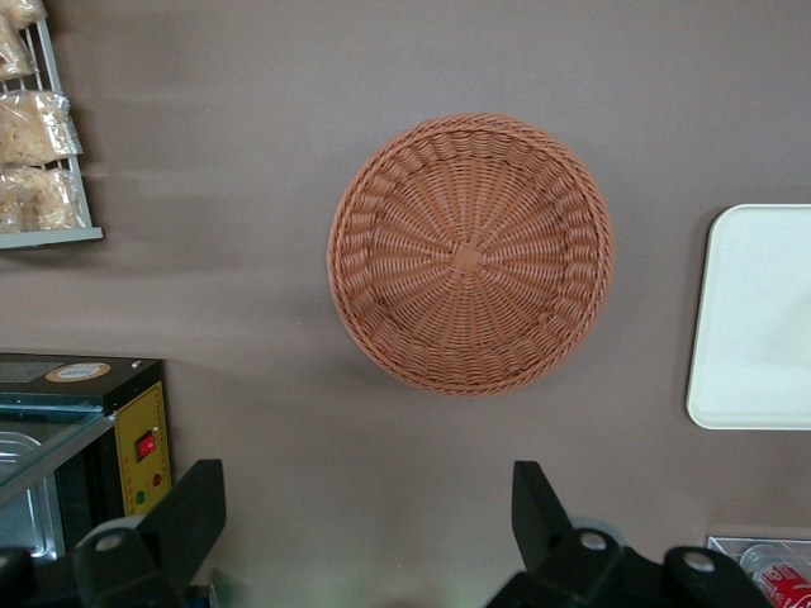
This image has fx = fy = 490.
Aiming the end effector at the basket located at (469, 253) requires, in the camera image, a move up.
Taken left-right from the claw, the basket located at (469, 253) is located 8 centimeters right.
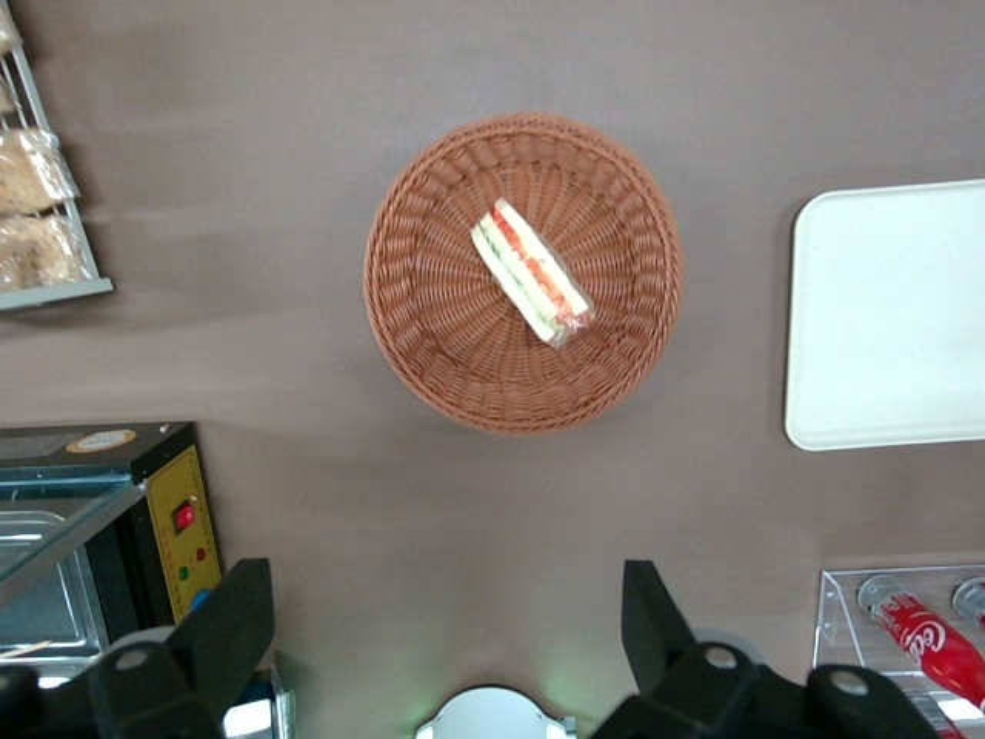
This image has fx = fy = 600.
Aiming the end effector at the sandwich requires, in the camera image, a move up.
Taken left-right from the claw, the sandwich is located 4 centimeters right.
